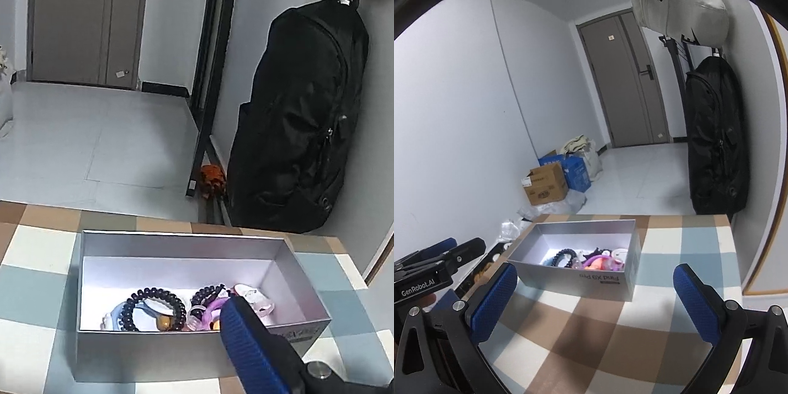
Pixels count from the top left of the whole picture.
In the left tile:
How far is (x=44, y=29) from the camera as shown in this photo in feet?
6.816

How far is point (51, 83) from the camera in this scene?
2.280 metres

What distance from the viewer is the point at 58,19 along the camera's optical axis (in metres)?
2.070

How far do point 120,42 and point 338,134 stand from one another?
212.7 centimetres

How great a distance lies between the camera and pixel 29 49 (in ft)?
6.928

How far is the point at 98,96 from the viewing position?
2.173 m

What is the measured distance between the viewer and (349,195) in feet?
1.897

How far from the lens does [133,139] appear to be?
5.416 feet

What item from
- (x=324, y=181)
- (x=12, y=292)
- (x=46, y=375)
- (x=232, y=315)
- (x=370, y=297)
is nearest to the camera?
(x=232, y=315)

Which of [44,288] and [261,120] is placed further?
[261,120]

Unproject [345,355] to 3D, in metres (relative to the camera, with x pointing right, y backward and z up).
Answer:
(0.150, -0.276, -0.141)

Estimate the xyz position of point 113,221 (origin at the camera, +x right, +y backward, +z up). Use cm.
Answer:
(-9.2, -36.8, -2.7)

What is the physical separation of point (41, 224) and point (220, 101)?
50.42 inches

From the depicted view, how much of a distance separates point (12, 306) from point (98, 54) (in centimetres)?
238.2

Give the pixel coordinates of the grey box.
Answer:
(190, 347)

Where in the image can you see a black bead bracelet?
(157, 308)

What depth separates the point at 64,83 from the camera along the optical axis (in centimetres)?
231.5

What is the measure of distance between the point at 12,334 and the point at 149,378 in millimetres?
108

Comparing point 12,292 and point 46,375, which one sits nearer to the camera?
point 46,375
